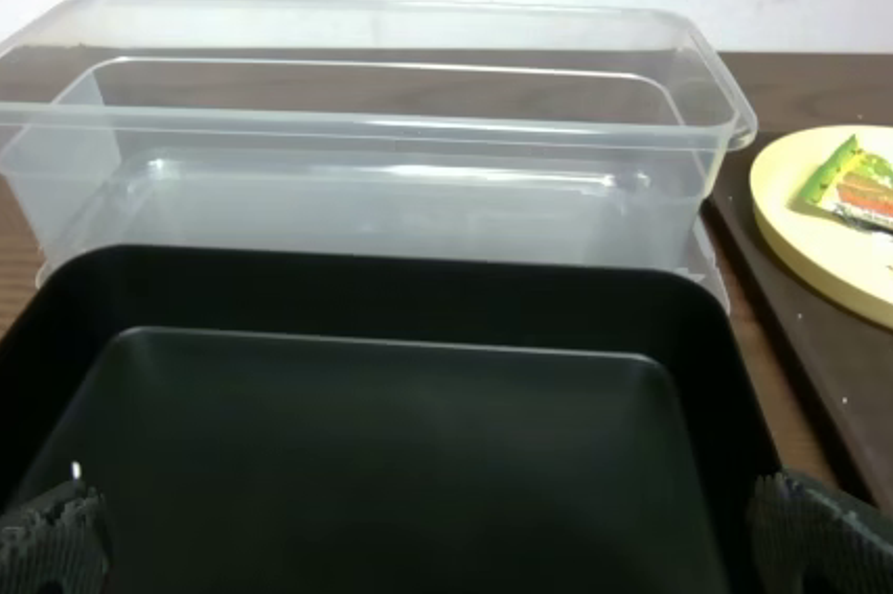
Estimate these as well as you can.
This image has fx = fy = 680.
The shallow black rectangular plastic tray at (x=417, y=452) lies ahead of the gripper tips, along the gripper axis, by 12.9 cm.
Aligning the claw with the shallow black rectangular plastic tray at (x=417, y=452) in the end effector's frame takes 0.3 cm to the left and 10.1 cm down.
